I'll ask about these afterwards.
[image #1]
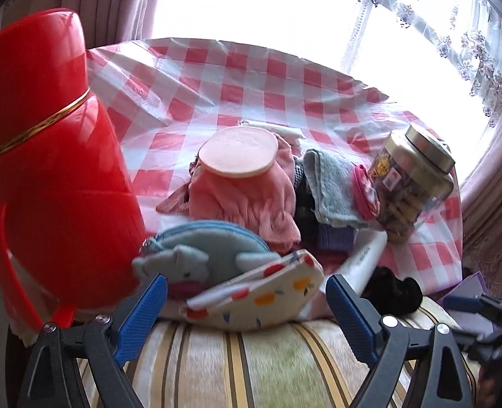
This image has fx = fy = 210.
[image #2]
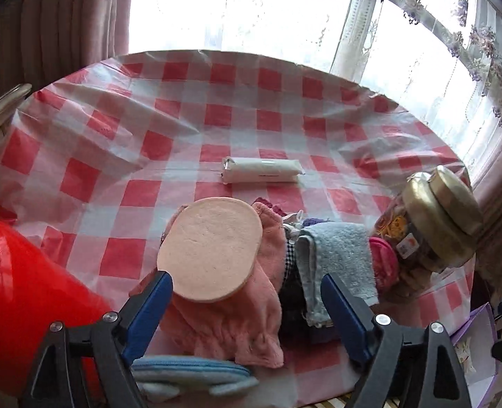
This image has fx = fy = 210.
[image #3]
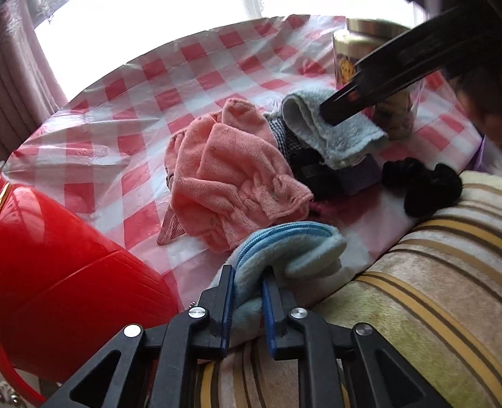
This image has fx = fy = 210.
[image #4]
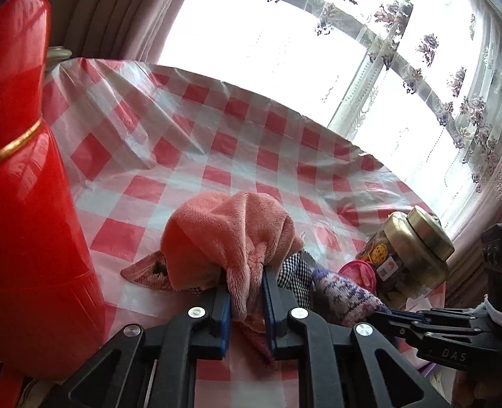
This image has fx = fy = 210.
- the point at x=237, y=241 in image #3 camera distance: 155 millimetres
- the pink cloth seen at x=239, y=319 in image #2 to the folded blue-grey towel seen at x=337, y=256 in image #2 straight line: 96 millimetres
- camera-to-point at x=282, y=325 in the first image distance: 177 millimetres
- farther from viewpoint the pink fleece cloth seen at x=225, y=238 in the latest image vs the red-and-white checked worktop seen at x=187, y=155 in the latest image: The red-and-white checked worktop
